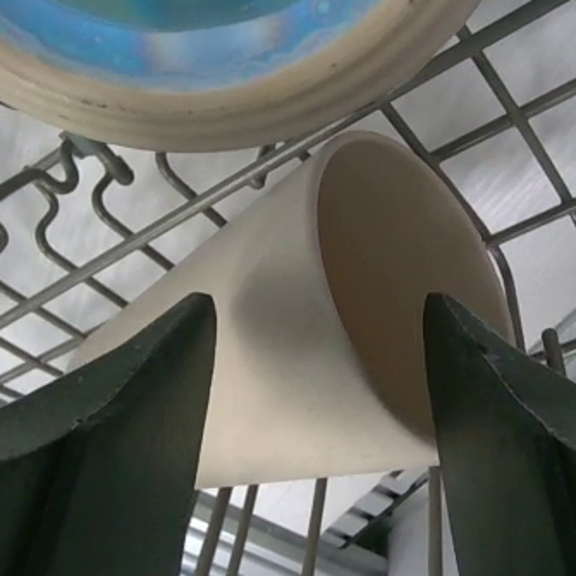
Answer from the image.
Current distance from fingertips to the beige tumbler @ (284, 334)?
0.4 inches.
